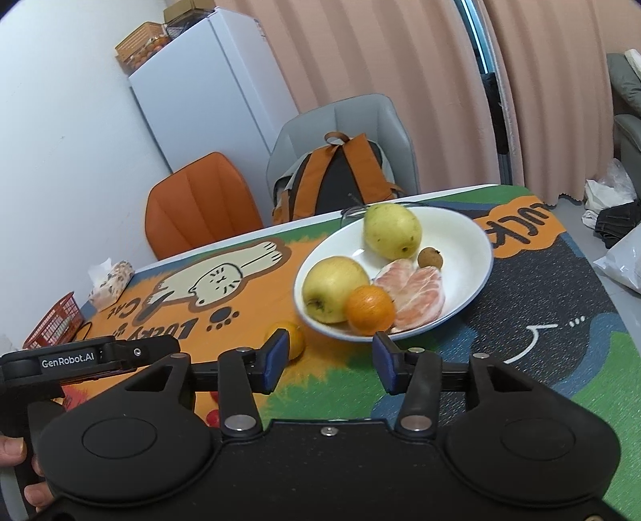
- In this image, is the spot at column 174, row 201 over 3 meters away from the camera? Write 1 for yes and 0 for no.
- 0
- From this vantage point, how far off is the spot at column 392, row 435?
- Its depth is about 5.4 centimeters.
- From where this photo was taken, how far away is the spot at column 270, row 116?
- Close to 104.6 centimeters.
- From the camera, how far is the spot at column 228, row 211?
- About 112.9 centimeters.
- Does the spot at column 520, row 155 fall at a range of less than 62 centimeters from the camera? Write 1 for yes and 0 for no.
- 0
